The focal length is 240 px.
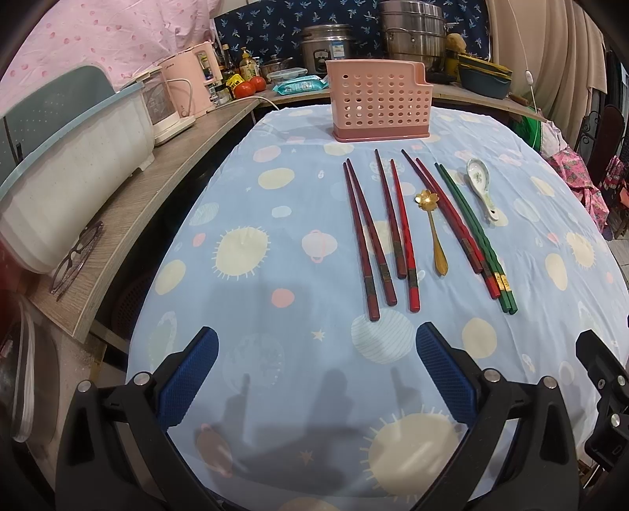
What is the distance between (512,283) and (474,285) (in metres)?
0.047

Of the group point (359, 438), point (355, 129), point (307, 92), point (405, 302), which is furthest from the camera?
point (307, 92)

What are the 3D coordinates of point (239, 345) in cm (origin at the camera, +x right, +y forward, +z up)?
(-6.2, 18.0, -7.4)

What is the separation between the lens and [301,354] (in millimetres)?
170

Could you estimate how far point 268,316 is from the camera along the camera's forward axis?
0.195 m

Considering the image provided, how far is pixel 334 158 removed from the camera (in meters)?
0.347

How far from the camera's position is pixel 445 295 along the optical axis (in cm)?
18.4

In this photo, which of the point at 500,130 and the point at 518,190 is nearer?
the point at 518,190

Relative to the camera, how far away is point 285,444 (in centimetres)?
12.5

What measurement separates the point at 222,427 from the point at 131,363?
0.129 meters

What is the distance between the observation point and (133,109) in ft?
0.951

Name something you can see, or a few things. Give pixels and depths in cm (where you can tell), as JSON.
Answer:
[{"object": "white bin", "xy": [71, 177]}, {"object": "pink kettle", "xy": [189, 83], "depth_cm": 50.6}, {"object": "gold flower-shaped spoon", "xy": [433, 232], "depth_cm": 23.0}, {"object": "pink perforated utensil holder", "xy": [380, 101], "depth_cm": 33.0}, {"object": "white ceramic spoon", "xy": [482, 187], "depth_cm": 26.5}, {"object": "light blue patterned cloth", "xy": [275, 220], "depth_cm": 27.1}]

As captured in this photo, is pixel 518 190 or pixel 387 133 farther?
pixel 387 133

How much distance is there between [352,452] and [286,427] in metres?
0.048

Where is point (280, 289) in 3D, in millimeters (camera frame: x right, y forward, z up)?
(-30, 211, -31)

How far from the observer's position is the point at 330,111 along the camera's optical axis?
1.669ft

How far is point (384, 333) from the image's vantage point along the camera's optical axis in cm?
17.2

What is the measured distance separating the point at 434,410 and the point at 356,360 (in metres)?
0.070
